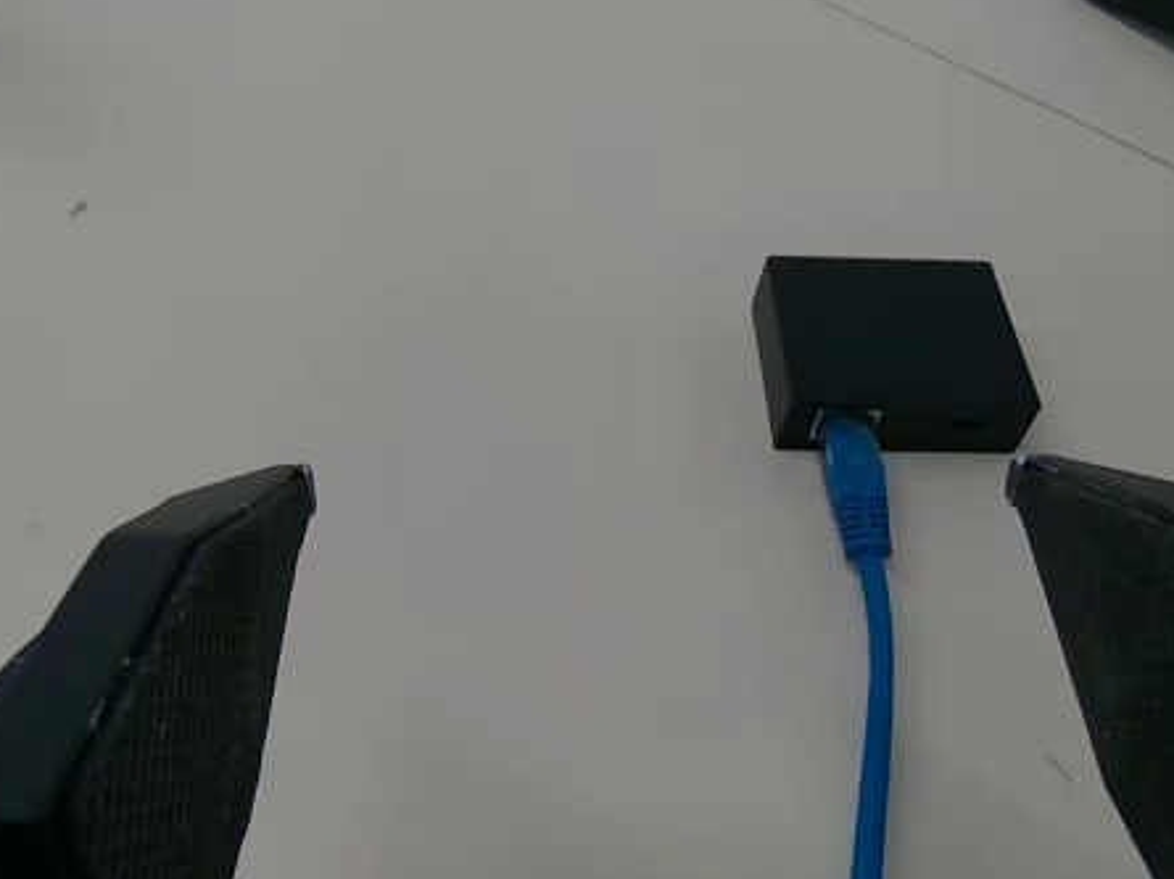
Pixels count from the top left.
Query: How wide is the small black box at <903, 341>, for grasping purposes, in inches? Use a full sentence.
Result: The small black box at <903, 341> is roughly 2.2 inches across.
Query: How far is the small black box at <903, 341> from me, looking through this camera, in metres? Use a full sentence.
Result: The camera is separated from the small black box at <903, 341> by 0.230 metres.
